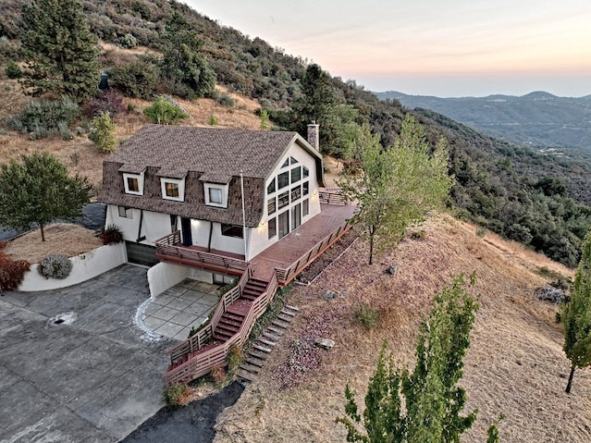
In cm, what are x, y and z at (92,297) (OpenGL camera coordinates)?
(-1131, -421, -2097)

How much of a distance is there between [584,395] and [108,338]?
2122cm

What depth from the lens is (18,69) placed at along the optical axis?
1808 inches

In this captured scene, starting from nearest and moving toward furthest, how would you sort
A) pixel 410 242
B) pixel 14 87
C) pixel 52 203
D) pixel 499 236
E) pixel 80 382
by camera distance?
1. pixel 80 382
2. pixel 52 203
3. pixel 410 242
4. pixel 499 236
5. pixel 14 87

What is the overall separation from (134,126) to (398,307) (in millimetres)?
37867

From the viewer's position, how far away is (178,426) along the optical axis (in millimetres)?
13312

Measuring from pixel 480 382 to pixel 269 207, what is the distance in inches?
520

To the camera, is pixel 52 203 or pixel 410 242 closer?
pixel 52 203

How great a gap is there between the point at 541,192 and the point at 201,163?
205 ft

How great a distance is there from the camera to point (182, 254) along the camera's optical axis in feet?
66.3

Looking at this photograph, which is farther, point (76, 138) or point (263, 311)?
point (76, 138)

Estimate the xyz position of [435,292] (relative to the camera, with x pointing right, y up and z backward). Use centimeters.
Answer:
(814, -414, -2194)

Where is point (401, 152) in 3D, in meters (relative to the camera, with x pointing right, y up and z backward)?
(6.29, 4.11, -22.27)

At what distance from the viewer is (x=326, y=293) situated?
1973cm

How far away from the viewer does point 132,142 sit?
2514cm

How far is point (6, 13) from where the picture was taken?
184 ft

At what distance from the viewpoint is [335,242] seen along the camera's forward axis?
24997mm

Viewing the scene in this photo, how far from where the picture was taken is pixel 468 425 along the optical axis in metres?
8.02

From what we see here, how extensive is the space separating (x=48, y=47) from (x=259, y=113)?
26.5 m

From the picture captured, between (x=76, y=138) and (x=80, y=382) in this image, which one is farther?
(x=76, y=138)

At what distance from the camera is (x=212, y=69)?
60.1 meters

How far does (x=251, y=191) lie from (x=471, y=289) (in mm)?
15463

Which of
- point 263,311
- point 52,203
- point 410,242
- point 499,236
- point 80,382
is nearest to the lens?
point 80,382
